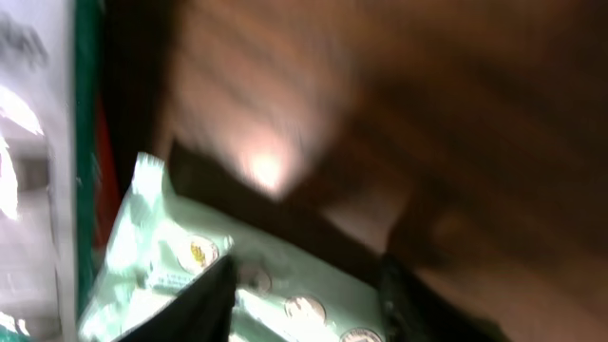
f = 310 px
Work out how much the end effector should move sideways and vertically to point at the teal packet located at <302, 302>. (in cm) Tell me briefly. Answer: 0.1 cm right and 0.8 cm down.
